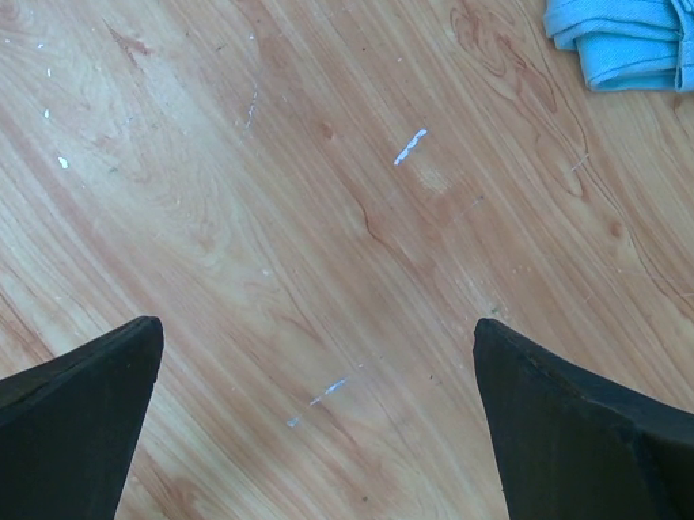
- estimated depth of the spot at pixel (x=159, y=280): 28.6 cm.
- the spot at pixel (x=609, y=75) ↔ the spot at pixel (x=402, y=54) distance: 11.1 cm.
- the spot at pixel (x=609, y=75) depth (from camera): 28.4 cm.
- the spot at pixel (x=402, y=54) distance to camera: 29.4 cm.
